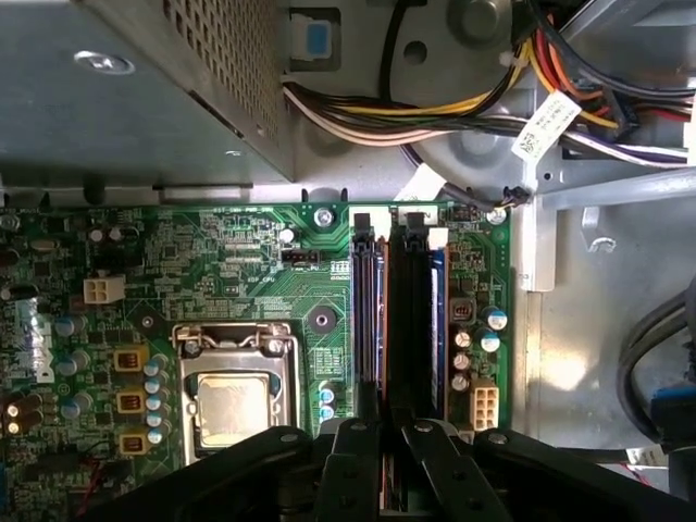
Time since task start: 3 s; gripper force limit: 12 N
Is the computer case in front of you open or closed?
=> The case is open, with its insides exposed.
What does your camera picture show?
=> It shows the inside of a desktop computer, with a green circuit board, bundled cables and a black gripper reaching in from the bottom.
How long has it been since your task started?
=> 3 seconds
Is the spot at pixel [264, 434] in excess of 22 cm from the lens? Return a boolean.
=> false
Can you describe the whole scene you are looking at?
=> You are looking into a metal computer case with a green motherboard on the left and centre, carrying a processor in a metal frame and upright memory modules. A grey metal box with a perforated side sits at the upper left, and colourful wires run across the top right. Your black gripper reaches in from the bottom edge towards the memory slots.
